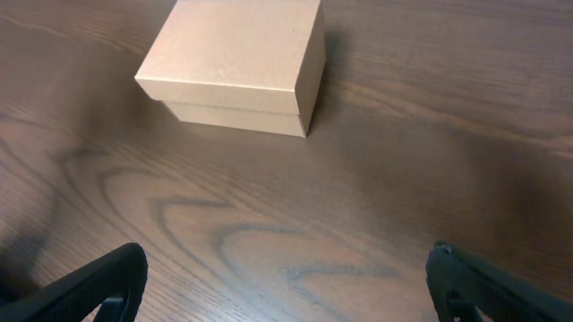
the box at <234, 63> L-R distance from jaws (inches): left 2.1
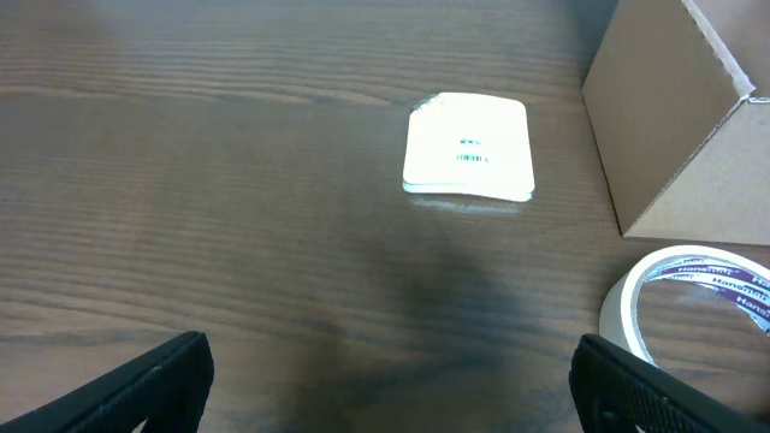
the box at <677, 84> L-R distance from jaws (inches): right 5.3
